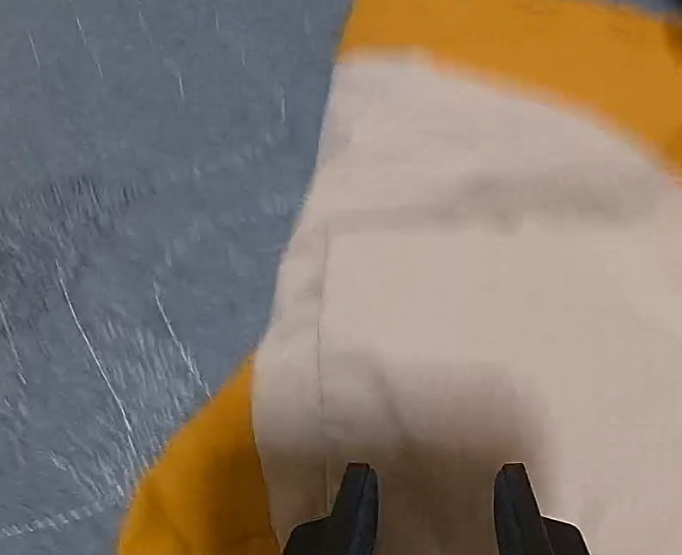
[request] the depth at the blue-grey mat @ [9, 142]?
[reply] ~8.6 in.
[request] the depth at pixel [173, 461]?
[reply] ~5.9 in.
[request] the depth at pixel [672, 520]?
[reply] ~5.1 in.
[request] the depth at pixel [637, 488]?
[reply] ~5.2 in.
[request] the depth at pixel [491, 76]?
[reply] ~7.0 in.
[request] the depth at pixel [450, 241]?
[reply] ~6.3 in.
